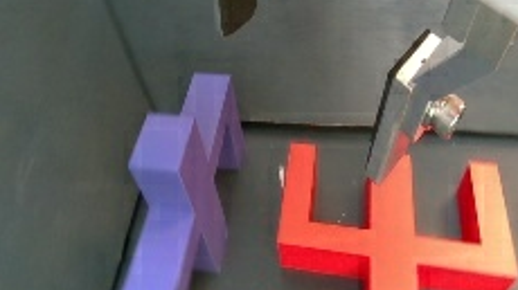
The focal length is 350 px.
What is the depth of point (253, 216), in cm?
29.0
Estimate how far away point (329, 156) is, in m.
0.314
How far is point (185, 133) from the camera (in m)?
0.203
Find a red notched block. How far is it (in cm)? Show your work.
Position in the image: (393, 261)
Opposite edges: (277, 238), (515, 262)
Apparent span = √((515 − 277)² + (262 − 238)²) = 239 px
Actual span ≈ 15.5 cm
Depth = focal length × actual span / apparent span = 350 × 15.5 / 239 = 22.7 cm
